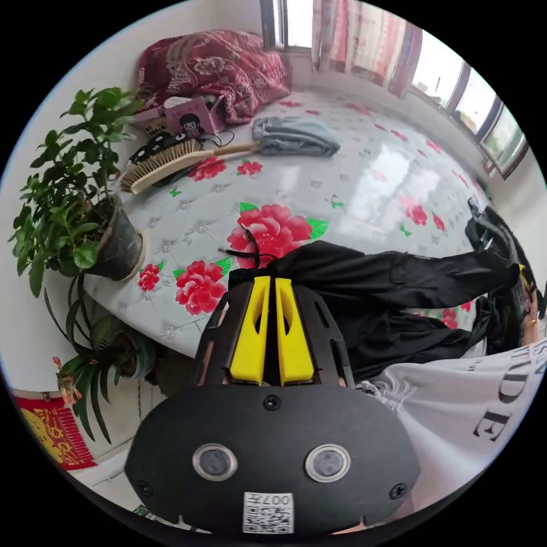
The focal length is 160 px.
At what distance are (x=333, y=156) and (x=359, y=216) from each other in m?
0.272

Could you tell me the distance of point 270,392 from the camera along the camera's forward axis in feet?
0.160

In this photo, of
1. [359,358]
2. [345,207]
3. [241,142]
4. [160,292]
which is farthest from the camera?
[241,142]

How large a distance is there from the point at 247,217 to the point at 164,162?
14.61 inches

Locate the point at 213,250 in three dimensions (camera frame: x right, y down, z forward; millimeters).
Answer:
(-144, -62, 360)

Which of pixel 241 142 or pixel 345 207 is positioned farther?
pixel 241 142

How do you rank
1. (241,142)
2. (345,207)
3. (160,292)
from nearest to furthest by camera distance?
(160,292), (345,207), (241,142)

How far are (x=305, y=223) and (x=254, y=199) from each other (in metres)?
0.151

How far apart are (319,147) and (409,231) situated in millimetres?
408

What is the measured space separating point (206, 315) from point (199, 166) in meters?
0.496

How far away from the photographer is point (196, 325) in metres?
0.309

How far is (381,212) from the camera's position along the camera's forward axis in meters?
0.395

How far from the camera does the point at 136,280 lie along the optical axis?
338 mm

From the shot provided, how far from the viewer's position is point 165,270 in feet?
1.139

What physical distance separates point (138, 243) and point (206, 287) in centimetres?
23.3

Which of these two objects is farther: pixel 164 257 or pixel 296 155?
pixel 296 155

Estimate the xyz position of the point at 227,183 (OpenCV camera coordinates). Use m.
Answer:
(-0.139, -0.277, 0.414)

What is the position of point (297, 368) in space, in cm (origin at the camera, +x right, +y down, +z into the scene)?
(1.0, 4.0, 6.3)

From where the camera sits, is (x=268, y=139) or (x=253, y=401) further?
(x=268, y=139)

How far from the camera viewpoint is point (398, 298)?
0.283 meters

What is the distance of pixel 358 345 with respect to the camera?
11.02 inches

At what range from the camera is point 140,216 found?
0.397m

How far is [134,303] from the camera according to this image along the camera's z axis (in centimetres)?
31.9
